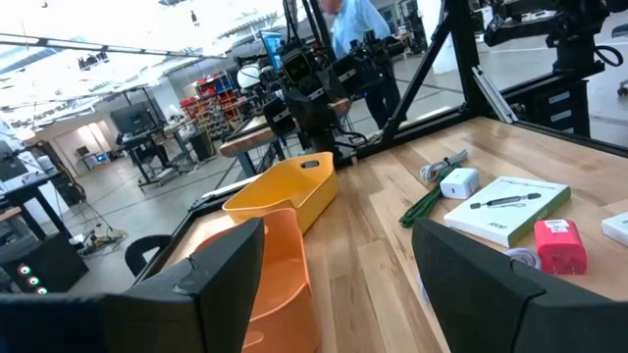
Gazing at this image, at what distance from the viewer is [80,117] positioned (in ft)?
15.037

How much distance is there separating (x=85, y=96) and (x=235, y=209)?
5.137 meters

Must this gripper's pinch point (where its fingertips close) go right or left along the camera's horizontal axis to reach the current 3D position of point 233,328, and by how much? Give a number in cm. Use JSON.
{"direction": "left", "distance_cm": 3.1}

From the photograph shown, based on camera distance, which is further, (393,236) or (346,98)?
(346,98)

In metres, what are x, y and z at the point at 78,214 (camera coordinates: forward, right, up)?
(4.294, -3.241, -0.478)

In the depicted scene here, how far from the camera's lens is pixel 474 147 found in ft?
1.907

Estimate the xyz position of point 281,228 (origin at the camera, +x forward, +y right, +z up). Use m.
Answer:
(0.442, -0.049, -0.069)

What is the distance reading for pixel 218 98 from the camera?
15.546 feet

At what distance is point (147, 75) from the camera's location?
452.3 centimetres

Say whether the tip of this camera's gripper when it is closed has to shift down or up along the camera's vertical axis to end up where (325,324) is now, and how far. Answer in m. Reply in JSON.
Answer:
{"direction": "down", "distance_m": 0.130}

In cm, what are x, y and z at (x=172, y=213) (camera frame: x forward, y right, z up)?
(383.7, -174.6, -41.2)

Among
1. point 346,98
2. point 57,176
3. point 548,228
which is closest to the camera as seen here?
point 548,228

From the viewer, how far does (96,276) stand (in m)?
3.100

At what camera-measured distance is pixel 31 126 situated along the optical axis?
166.11 inches

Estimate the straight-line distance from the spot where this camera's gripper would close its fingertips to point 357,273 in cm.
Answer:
29.0

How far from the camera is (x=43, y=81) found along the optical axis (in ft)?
13.722

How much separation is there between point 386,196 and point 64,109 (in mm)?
5389

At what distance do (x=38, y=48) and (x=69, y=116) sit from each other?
0.883m

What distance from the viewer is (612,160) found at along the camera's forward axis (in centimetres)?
39.8

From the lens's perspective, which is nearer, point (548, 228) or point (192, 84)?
point (548, 228)

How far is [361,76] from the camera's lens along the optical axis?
57.5cm

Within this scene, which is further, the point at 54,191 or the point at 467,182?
the point at 54,191

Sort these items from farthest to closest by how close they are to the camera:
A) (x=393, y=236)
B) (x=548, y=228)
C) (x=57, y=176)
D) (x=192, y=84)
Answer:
(x=192, y=84) > (x=57, y=176) > (x=393, y=236) > (x=548, y=228)

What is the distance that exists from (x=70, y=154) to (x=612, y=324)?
5.764 metres

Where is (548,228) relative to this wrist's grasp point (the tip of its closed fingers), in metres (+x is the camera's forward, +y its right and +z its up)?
(0.179, 0.202, -0.027)

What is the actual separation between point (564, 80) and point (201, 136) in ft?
15.771

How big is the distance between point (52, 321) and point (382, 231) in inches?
16.88
